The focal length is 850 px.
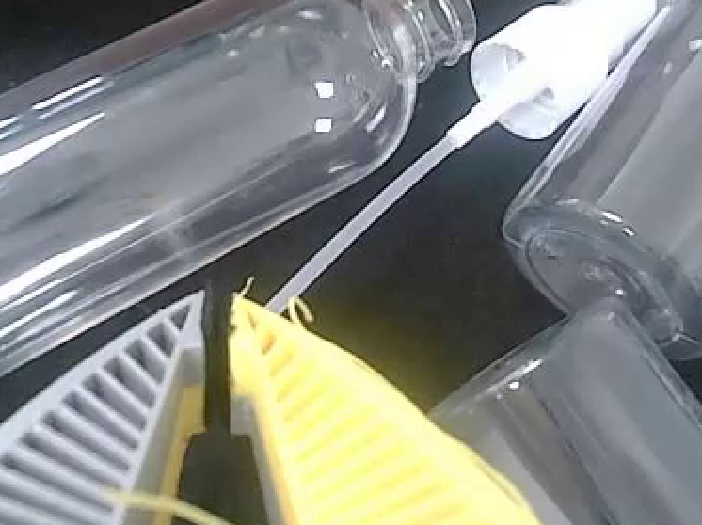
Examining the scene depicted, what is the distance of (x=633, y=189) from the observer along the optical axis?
153 mm

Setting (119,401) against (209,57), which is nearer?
(119,401)

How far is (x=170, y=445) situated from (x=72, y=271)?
0.130 ft

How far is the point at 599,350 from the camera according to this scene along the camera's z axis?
0.467ft

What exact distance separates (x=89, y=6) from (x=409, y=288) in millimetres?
91

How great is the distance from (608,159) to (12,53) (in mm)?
122

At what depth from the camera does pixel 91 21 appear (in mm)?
178

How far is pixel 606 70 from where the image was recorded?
0.589 ft

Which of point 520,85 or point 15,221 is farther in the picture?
point 520,85

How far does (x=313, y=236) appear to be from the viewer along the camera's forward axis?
0.171m

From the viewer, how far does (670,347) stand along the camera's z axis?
15.9 centimetres

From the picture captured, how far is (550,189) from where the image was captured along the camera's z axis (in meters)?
0.158

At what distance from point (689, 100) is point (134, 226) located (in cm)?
10.6

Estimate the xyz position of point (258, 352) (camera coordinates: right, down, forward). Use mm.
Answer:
(-12, 12, 114)

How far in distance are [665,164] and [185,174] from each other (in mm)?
85

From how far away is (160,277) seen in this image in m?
0.147

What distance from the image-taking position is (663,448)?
13.8cm

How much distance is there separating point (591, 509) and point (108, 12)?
0.134 meters

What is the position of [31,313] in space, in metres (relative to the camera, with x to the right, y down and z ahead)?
(-0.051, 0.008, 0.134)

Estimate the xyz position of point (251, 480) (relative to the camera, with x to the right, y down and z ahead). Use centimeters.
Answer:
(-1.8, 3.9, 15.7)
